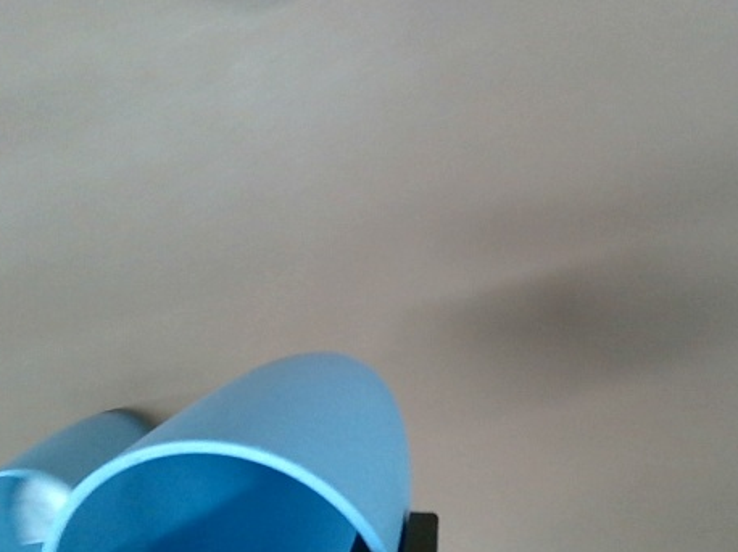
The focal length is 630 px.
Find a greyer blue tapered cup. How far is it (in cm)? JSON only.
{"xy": [248, 498], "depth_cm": 21.2}
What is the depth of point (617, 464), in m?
0.467
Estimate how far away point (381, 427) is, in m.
0.167
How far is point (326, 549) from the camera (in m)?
0.208
